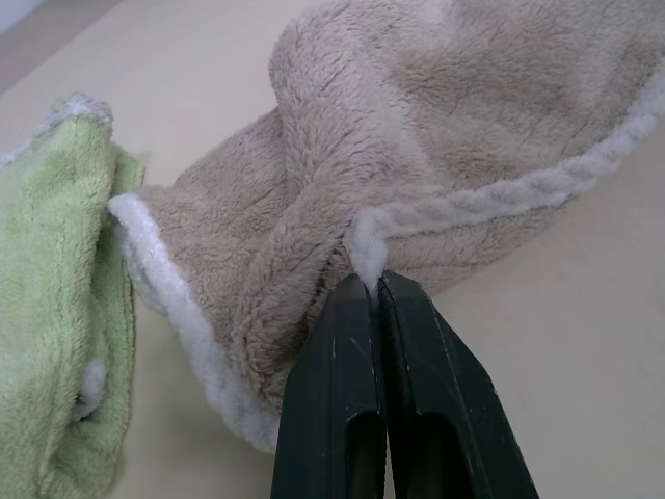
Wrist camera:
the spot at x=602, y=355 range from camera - 93 mm.
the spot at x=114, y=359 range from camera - 125 mm.
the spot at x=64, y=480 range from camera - 106 mm.
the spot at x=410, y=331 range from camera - 70 mm.
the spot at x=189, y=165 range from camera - 173 mm.
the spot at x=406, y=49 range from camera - 122 mm.
